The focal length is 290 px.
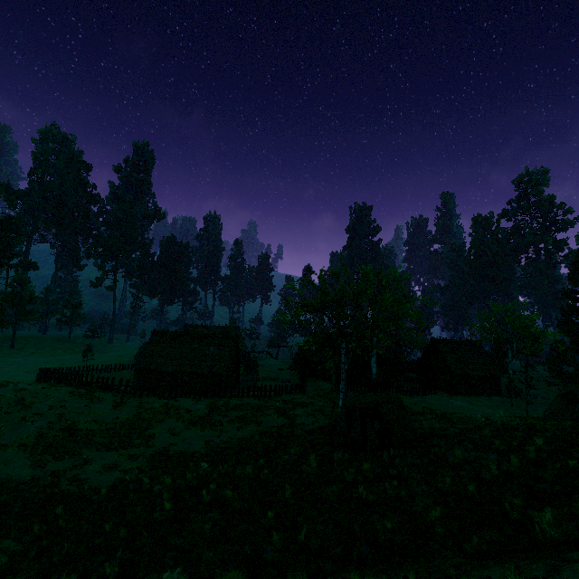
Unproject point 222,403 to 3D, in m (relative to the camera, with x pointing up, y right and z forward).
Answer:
(-10.68, -6.29, 27.02)

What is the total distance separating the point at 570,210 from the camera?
248 feet

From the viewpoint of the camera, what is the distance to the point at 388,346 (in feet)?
214

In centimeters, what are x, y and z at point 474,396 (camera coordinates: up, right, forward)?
(-1540, 2658, 4159)

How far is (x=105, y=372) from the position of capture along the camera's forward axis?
141ft

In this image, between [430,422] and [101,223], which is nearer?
[430,422]

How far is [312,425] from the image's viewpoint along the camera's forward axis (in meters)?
20.0

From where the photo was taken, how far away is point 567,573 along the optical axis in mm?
3516

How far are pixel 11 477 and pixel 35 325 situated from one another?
87979 mm

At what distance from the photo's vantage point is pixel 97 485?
12031mm

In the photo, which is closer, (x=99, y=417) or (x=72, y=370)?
(x=99, y=417)

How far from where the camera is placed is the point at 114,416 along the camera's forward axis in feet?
71.2

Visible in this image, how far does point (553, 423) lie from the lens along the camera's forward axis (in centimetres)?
1296

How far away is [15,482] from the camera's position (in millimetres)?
12641

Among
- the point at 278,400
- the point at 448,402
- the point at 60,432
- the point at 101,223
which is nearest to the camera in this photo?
the point at 60,432

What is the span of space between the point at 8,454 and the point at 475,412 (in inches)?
1595

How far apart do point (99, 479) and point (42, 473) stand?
3.58 metres

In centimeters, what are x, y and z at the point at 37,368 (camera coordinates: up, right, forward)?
(-1177, -3745, 4303)

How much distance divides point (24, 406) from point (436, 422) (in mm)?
31046

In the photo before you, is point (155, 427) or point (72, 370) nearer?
point (155, 427)

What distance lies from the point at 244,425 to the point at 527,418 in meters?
25.9

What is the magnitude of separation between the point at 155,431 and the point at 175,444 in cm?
335

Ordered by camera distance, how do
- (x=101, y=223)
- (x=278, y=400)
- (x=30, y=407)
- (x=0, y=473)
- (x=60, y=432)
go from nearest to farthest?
(x=0, y=473), (x=60, y=432), (x=30, y=407), (x=278, y=400), (x=101, y=223)
